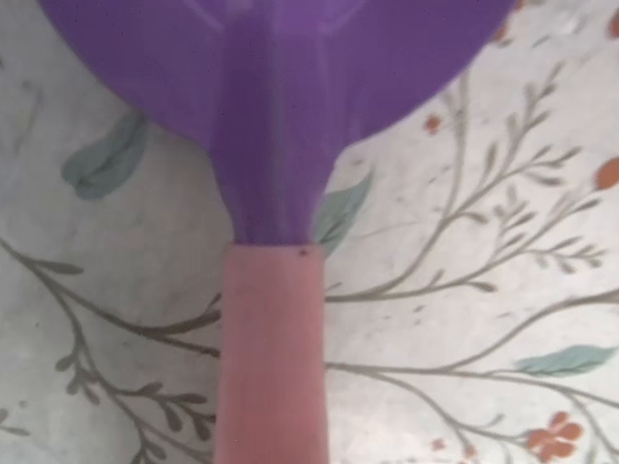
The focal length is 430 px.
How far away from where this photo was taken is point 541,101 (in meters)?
0.102

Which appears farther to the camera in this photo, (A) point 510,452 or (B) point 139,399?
(A) point 510,452

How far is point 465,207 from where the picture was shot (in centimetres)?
10.2

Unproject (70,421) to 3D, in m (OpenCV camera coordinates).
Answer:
(-0.056, 0.041, 0.089)

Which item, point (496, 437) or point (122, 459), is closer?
point (122, 459)

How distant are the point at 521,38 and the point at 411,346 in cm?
6.6

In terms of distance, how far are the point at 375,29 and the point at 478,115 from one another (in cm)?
2.8

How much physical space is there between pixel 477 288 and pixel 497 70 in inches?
1.75

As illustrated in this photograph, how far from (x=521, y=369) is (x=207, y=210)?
8.6 cm

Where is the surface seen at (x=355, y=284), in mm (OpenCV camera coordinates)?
(10, 12, 99)

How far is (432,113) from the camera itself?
0.319ft

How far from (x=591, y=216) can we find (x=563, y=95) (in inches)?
1.08

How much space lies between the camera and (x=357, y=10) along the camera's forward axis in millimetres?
90

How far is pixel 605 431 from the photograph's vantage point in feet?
0.392

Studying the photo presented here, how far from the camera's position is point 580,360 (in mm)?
114

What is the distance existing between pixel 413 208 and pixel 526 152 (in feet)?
0.090

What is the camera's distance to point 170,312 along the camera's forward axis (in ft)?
0.298

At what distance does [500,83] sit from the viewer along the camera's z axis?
0.100 meters

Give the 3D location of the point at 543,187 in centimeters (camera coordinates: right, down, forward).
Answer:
(5.2, -0.8, 10.5)

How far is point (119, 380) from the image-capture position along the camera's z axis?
0.090 metres
